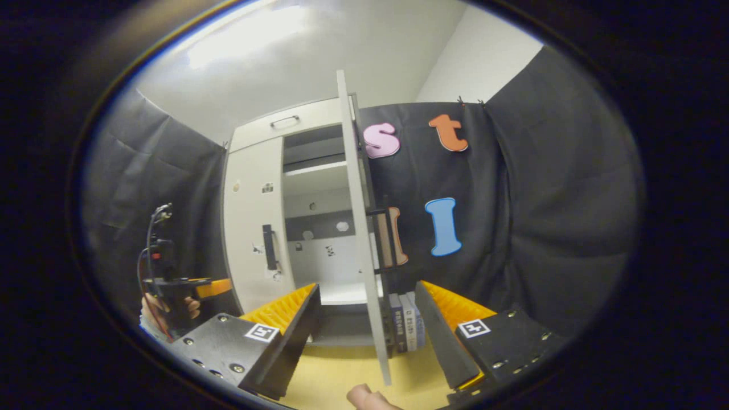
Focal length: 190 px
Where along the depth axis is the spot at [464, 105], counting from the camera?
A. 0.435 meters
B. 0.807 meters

B

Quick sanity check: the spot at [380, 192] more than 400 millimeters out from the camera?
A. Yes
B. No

A

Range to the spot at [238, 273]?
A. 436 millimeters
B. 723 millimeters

A

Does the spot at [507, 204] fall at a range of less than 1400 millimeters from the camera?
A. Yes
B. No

A

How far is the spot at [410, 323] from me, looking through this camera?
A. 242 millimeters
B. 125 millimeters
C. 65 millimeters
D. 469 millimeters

D

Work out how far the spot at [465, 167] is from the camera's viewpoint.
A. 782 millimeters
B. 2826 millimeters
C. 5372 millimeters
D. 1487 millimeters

A

